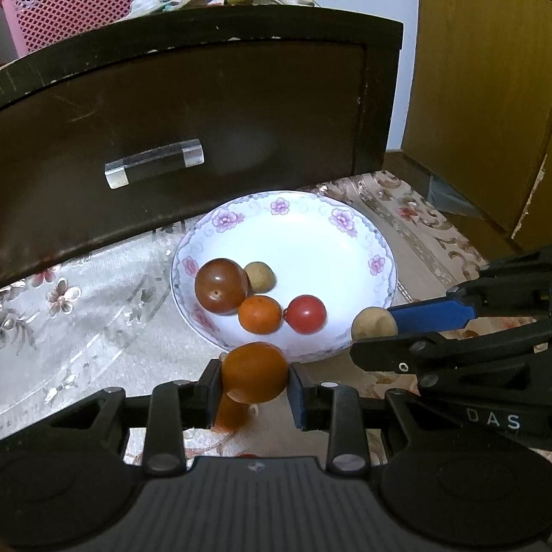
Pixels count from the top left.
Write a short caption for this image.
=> Grippers holding small fruits near a floral plate
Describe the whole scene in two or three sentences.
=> A black gripper in the foreground holds an orange round fruit, while another gripper on the right holds a tan one. Behind them, a white plate with purple-pink flowers holds four small round fruits in dark red, tan, orange and red. The plate sits on a shiny patterned tablecloth in front of a dark wooden panel with a metallic handle.
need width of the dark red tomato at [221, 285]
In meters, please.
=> Approximately 0.041 m
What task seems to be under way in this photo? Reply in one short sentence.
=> Grippers seem to be moving small round fruits to or from a plate.
